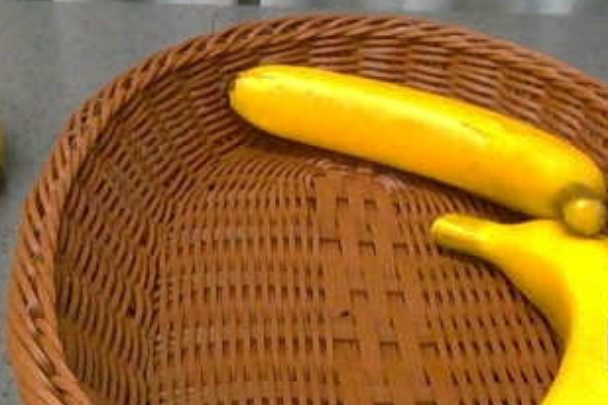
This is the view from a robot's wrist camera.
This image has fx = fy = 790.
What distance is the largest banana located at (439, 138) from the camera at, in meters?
0.362
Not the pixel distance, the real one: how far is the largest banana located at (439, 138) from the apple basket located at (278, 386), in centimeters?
14.6
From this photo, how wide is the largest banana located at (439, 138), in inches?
1.5
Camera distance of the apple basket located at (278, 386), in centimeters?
27.9
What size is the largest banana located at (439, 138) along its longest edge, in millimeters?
179
